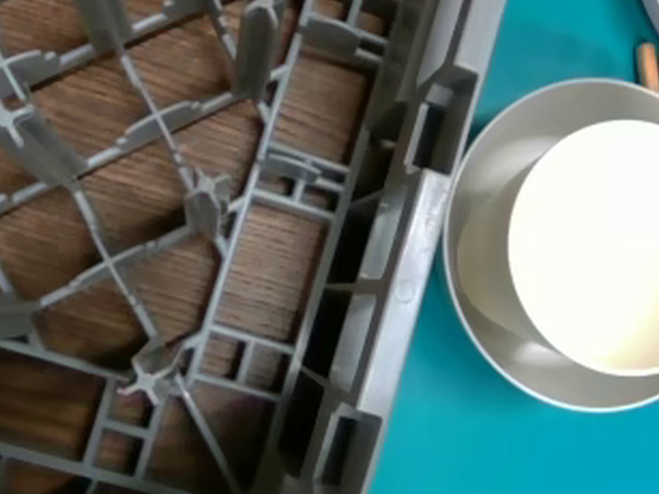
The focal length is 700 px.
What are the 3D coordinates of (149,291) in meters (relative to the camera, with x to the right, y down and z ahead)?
(-0.068, 0.017, 0.265)

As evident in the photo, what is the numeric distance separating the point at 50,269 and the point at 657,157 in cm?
21.2

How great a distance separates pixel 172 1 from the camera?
250 mm

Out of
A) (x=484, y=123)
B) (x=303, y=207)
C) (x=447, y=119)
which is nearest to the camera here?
(x=447, y=119)

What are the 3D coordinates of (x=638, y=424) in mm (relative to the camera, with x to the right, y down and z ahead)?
(134, 77, 297)

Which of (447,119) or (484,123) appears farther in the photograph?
(484,123)

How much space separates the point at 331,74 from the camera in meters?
0.285

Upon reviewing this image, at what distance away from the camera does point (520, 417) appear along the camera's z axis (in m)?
0.288

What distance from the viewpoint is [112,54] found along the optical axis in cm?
27.1

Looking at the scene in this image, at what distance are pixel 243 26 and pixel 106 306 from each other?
12.2 cm

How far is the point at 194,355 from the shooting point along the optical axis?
253 mm

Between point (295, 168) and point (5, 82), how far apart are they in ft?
0.337

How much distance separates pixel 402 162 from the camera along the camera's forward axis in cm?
20.7

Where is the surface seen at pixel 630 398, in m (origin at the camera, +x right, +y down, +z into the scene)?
(0.107, 0.054, 0.245)

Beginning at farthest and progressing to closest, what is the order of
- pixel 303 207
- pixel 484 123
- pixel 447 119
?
1. pixel 484 123
2. pixel 303 207
3. pixel 447 119

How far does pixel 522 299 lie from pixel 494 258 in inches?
0.68

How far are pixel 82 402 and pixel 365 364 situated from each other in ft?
0.431

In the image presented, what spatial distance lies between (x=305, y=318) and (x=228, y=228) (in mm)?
45

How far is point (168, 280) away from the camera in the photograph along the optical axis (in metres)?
0.267

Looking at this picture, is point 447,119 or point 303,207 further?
point 303,207

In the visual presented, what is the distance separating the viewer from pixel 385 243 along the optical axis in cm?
19.7

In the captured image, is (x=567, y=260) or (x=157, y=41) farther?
(x=157, y=41)

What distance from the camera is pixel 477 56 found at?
188mm
